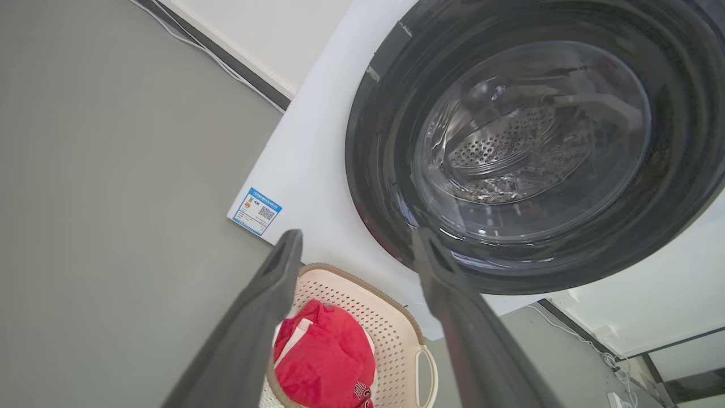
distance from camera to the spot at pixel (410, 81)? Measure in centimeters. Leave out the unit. 37.3
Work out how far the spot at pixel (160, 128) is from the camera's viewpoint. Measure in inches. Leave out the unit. 28.1
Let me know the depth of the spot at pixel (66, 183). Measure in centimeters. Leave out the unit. 50.4
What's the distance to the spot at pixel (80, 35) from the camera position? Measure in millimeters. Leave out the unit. 710
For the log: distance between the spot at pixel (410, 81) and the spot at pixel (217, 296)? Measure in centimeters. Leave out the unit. 52.5
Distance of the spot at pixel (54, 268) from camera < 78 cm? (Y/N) Y
